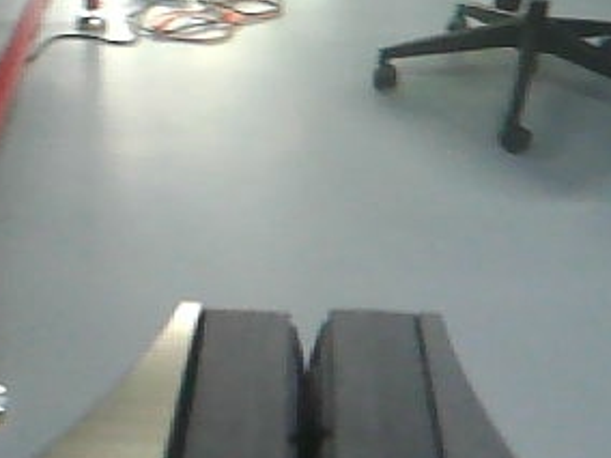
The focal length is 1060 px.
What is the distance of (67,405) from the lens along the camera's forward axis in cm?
137.2

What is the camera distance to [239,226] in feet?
5.766

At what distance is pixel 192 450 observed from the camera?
0.096m

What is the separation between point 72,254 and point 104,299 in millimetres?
131

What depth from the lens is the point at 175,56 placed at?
235.2 cm

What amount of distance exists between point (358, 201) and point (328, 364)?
174.9 cm

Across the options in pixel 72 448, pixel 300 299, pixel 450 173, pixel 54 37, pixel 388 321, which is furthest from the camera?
pixel 54 37

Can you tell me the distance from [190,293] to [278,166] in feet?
1.383

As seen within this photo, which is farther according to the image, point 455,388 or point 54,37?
point 54,37

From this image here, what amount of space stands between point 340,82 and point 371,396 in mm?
2197

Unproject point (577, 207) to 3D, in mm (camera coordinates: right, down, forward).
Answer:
(471, -39, 1871)

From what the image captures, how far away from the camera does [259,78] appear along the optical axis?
7.474ft

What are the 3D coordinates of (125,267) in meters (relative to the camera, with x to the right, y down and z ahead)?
(-0.275, 0.059, 1.640)

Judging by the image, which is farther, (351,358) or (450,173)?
(450,173)

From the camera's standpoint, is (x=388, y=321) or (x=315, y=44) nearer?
(x=388, y=321)

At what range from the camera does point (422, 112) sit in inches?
85.21

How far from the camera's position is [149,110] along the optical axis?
83.25 inches

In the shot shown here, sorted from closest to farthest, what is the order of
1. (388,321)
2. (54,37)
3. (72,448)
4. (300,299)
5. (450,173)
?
(72,448) → (388,321) → (300,299) → (450,173) → (54,37)

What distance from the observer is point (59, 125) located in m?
2.039

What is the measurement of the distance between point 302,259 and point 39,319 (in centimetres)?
41.5

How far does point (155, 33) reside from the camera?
8.100 ft

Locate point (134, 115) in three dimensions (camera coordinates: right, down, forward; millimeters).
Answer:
(-337, -225, 2092)

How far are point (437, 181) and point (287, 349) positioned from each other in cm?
182.8
